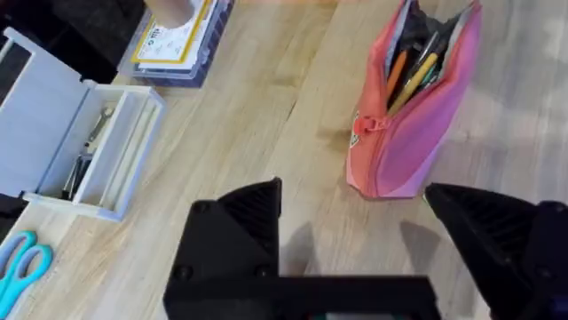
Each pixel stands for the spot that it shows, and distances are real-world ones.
Going straight from pixel (156, 201) to pixel (411, 94) covers 34.0 centimetres.
In the real scene, pixel (380, 66) and pixel (305, 265) are separated by 22.4 centimetres, point to point.
Along the camera's viewing axis, pixel (411, 94) is 36.3 centimetres out.
The camera sees pixel (305, 265) at a depth of 34.9 centimetres.
The nearer to the camera, of pixel (395, 123) and pixel (156, 201), is pixel (395, 123).
The estimated depth of pixel (129, 199) from the camera is 43.3 centimetres.
